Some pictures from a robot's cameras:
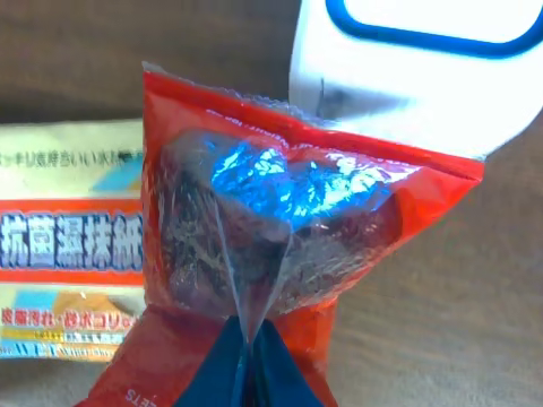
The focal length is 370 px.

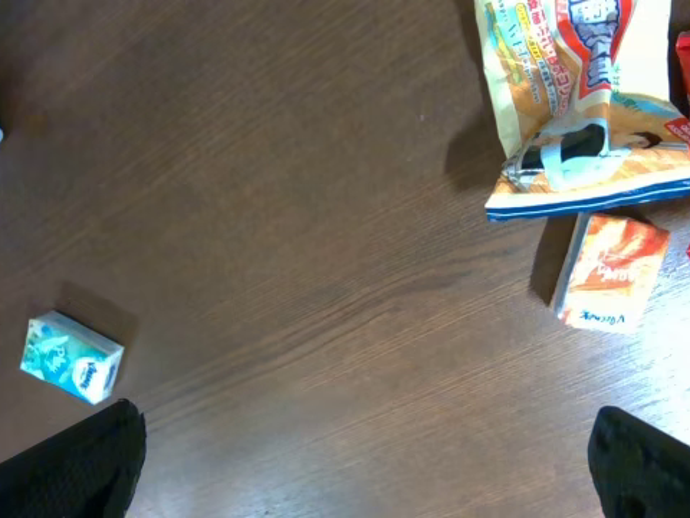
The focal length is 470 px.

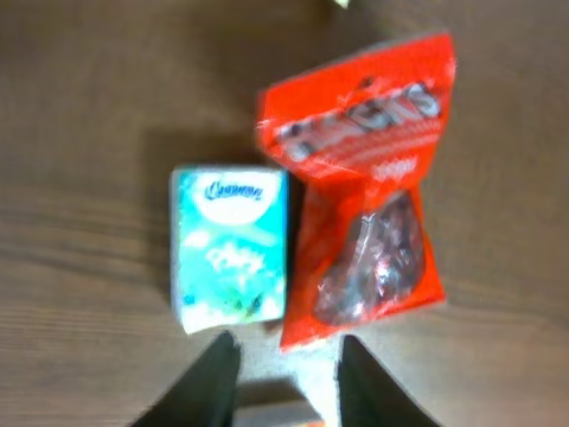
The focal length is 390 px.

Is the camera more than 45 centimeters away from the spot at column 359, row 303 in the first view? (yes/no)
no
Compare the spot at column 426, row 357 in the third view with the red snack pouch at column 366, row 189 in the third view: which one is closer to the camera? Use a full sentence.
Depth-wise, of the spot at column 426, row 357 in the third view and the red snack pouch at column 366, row 189 in the third view, the nearer is the red snack pouch at column 366, row 189 in the third view.
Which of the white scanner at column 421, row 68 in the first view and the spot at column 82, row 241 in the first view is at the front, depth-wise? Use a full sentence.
Of the white scanner at column 421, row 68 in the first view and the spot at column 82, row 241 in the first view, the shallower in depth is the white scanner at column 421, row 68 in the first view.
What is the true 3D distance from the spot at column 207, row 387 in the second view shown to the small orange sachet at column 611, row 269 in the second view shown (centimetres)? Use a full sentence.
The spot at column 207, row 387 in the second view shown and the small orange sachet at column 611, row 269 in the second view shown are 33.0 centimeters apart.
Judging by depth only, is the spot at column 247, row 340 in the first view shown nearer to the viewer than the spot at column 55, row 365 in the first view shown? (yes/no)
yes
